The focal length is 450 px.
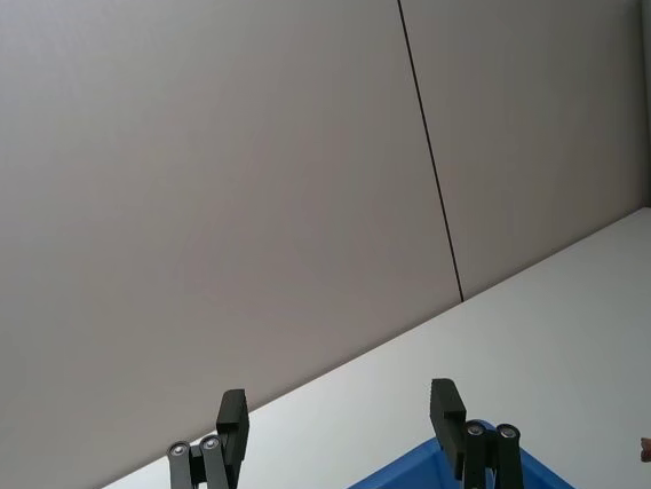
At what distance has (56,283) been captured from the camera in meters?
0.464

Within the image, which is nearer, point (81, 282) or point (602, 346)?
point (81, 282)

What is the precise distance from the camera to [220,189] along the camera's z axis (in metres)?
0.520

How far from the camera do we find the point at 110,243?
480mm

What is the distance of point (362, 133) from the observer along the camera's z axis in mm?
582

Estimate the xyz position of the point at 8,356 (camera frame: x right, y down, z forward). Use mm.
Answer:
(-330, 117, 455)

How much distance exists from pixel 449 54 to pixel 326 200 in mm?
265

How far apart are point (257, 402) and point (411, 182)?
0.359m

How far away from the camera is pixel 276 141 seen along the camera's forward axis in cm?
53.8

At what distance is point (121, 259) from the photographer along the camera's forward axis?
48.7 cm

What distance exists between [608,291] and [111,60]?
67.3cm

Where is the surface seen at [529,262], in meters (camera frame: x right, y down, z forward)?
(0.333, 0.030, 0.744)

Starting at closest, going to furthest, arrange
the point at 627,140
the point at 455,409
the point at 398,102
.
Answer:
the point at 455,409
the point at 398,102
the point at 627,140

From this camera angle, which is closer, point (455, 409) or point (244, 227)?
point (455, 409)

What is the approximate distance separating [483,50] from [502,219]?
24.8 centimetres

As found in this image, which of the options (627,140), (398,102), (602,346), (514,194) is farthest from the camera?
(627,140)

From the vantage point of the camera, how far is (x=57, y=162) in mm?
448

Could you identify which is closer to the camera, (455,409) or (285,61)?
(455,409)

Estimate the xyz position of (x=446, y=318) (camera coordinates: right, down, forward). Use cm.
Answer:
(17.6, 10.8, 65.9)

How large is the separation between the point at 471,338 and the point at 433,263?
0.121m

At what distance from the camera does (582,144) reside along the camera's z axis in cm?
74.1

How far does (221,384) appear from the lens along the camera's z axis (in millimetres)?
558

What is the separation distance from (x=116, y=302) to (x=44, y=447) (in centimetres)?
17.8
